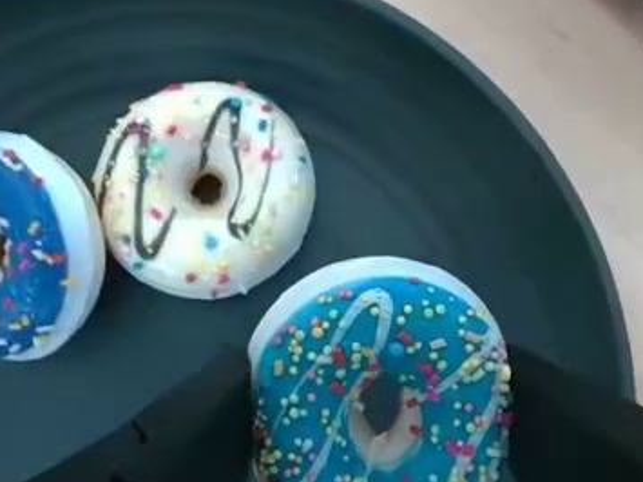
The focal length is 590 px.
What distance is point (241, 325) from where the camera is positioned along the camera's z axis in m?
0.14

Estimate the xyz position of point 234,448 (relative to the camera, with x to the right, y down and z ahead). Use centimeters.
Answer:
(-1.3, 3.0, 8.5)

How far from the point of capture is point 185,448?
0.07 metres

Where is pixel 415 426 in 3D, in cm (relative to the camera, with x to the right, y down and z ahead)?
(1.5, 3.0, 9.3)

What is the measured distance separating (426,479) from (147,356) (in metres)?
0.08

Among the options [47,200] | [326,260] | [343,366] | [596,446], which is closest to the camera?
[596,446]

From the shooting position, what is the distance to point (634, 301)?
14.4 centimetres

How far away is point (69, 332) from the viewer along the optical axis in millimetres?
123

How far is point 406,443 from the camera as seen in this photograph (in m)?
0.09

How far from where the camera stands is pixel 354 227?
139 millimetres

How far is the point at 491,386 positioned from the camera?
0.302ft

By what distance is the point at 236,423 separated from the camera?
0.09m

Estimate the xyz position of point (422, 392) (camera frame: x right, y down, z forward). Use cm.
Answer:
(1.6, 2.4, 9.2)

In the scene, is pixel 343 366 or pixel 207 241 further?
pixel 207 241

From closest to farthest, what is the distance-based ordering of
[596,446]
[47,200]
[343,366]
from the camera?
1. [596,446]
2. [343,366]
3. [47,200]

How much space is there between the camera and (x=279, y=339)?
0.303 feet

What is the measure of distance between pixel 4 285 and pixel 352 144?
8.0cm

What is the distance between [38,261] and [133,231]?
0.062ft

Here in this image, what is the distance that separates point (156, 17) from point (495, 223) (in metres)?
0.09

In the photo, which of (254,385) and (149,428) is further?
(254,385)

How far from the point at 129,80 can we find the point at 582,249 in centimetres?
10.8

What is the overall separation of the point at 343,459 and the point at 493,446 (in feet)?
0.08

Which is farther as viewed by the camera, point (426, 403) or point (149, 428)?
point (426, 403)
